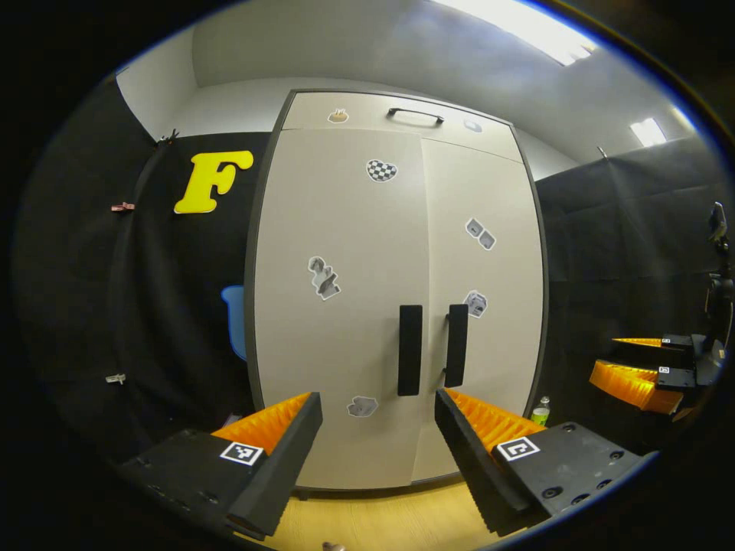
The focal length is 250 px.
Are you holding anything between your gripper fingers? No, nothing.
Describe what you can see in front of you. A tall beige cabinet with dark edges stands in front of me, with black handles on its doors and several stickers on its front. Black fabric hangs on both sides, with a yellow letter F and a partly hidden blue shape on the left. My black and orange gripper fingers reach in from the bottom of the view.
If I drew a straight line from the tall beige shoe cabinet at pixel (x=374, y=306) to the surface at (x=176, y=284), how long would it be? approximately 30.2in
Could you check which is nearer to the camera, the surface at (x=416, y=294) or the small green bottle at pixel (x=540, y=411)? the surface at (x=416, y=294)
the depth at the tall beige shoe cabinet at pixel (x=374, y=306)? approximately 13.0in
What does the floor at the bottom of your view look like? Light, yellowish wood-look flooring.
